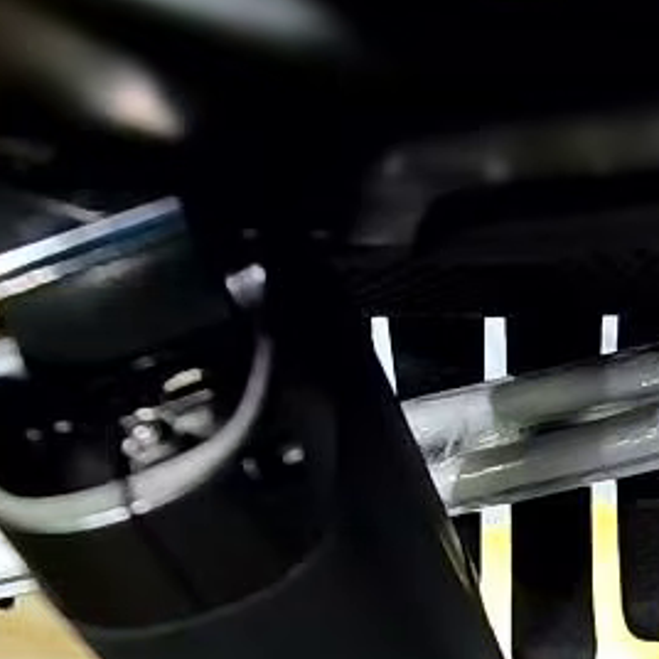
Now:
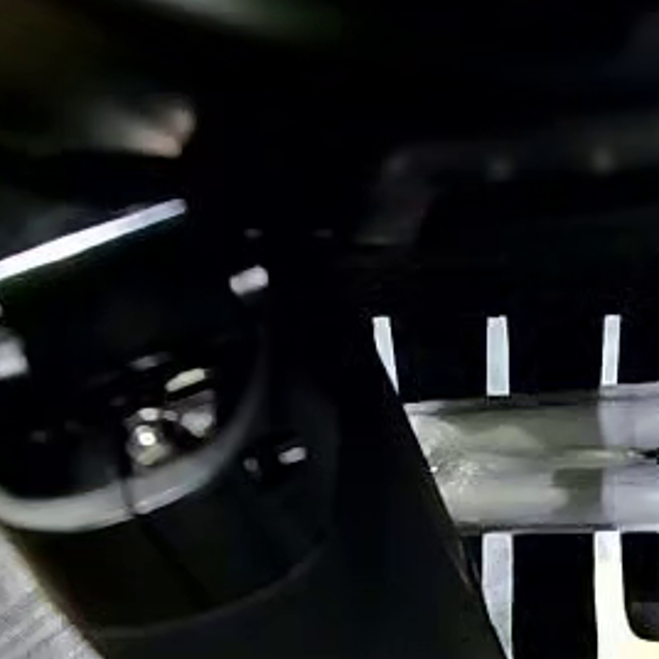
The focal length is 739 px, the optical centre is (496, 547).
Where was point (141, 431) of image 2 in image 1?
on the gripper
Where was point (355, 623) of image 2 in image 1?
on the gripper
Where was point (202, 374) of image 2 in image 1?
on the gripper
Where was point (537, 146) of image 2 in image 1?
on the gripper
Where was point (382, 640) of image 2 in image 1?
on the gripper
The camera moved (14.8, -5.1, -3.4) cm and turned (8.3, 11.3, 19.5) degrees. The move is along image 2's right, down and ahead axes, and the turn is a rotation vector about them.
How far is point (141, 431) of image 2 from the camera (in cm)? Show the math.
Same point in image 1: it moves with the camera, so can't triangulate
Depth ~ 5.1 cm
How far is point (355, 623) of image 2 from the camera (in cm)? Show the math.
Same point in image 1: it moves with the camera, so can't triangulate
Depth ~ 6.2 cm
